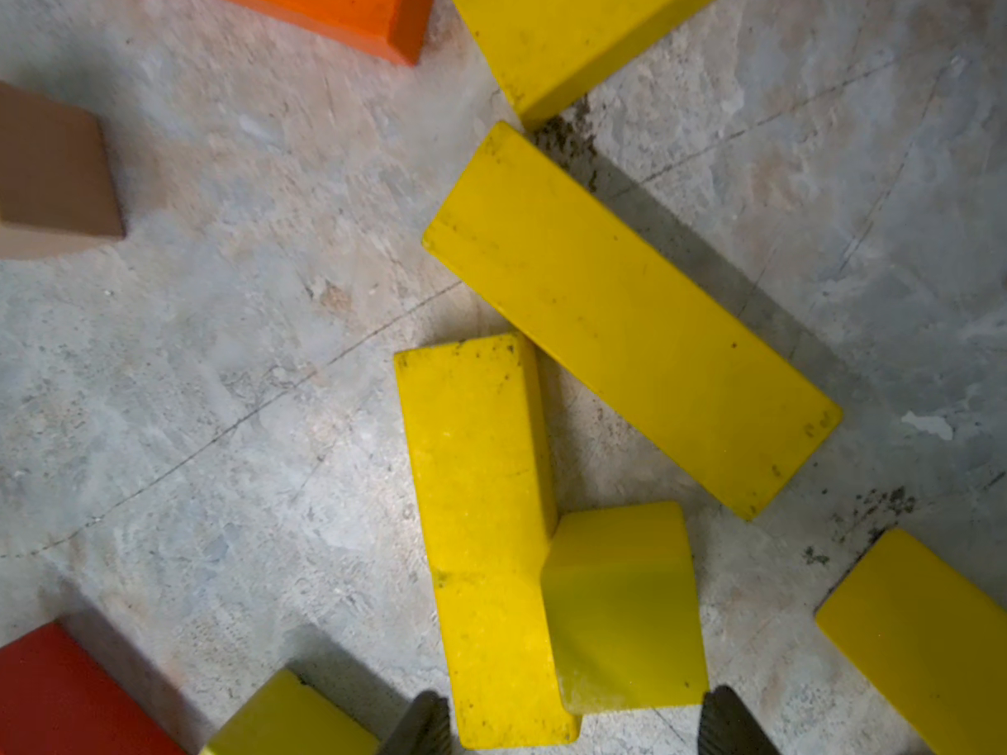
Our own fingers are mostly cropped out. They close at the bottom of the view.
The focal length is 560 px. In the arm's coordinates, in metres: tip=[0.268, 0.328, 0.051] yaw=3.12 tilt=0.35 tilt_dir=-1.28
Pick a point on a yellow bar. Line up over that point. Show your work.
Yellow bar: pixel (523, 233)
Where the gripper would land: (569, 659)
Error right in the picture ~ -0.011 m
Error up in the picture ~ 0.080 m
Picture right, in the arm's axes = (cos(yaw), sin(yaw)) = (cos(3.12), sin(3.12)) = (-1.000, 0.022)
Picture up, in the arm's axes = (-sin(yaw), cos(yaw)) = (-0.022, -1.000)
Move = error right * picture right + error up * picture up = -0.011 * (-1.000, 0.022) + 0.080 * (-0.022, -1.000) = (0.009, -0.080) m
Target = tip + move = (0.268, 0.328) + (0.009, -0.080) = (0.277, 0.248) m
Length of the move = sqrt(0.009**2 + (-0.080)**2) = 0.081 m
Lined up already (within 0.02 m)? 0.081 >= 0.02, so no
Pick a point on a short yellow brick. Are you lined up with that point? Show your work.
Short yellow brick: pixel (616, 574)
Where the gripper would land: (569, 659)
Error right in the picture ~ 0.010 m
Error up in the picture ~ 0.017 m
Picture right, in the arm's axes = (cos(yaw), sin(yaw)) = (cos(3.12), sin(3.12)) = (-1.000, 0.022)
Picture up, in the arm's axes = (-sin(yaw), cos(yaw)) = (-0.022, -1.000)
Move = error right * picture right + error up * picture up = 0.010 * (-1.000, 0.022) + 0.017 * (-0.022, -1.000) = (-0.010, -0.017) m
Target = tip + move = (0.268, 0.328) + (-0.010, -0.017) = (0.258, 0.311) m
Length of the move = sqrt((-0.010)**2 + (-0.017)**2) = 0.01972 m
Lined up (within 0.02 m)? 0.01972 < 0.02, so yes
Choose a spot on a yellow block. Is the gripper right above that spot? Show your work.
Yellow block: pixel (952, 660)
Where the gripper would land: (569, 659)
Error right in the picture ~ 0.078 m
Error up in the picture ~ 0.000 m
Picture right, in the arm's axes = (cos(yaw), sin(yaw)) = (cos(3.12), sin(3.12)) = (-1.000, 0.022)
Picture up, in the arm's axes = (-sin(yaw), cos(yaw)) = (-0.022, -1.000)
Move = error right * picture right + error up * picture up = 0.078 * (-1.000, 0.022) + 0.000 * (-0.022, -1.000) = (-0.078, 0.002) m
Target = tip + move = (0.268, 0.328) + (-0.078, 0.002) = (0.190, 0.330) m
Length of the move = sqrt((-0.078)**2 + 0.002**2) = 0.078 m
Lined up (within 0.02 m)? 0.078 >= 0.02, so no
